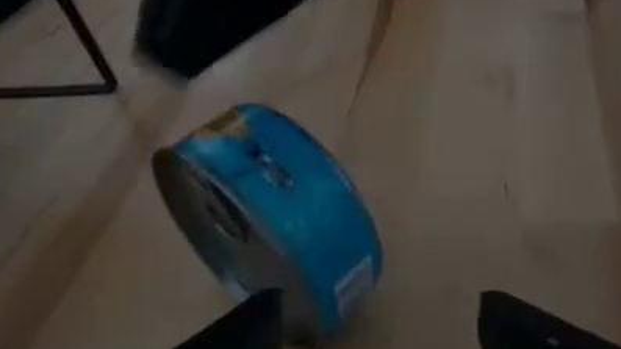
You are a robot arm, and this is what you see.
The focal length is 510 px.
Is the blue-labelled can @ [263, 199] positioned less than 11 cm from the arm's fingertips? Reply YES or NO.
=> YES
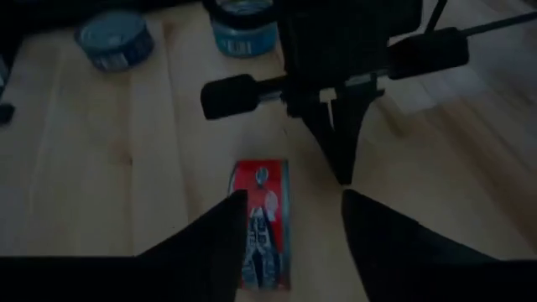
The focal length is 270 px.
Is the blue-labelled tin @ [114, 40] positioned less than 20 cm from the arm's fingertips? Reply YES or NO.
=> NO
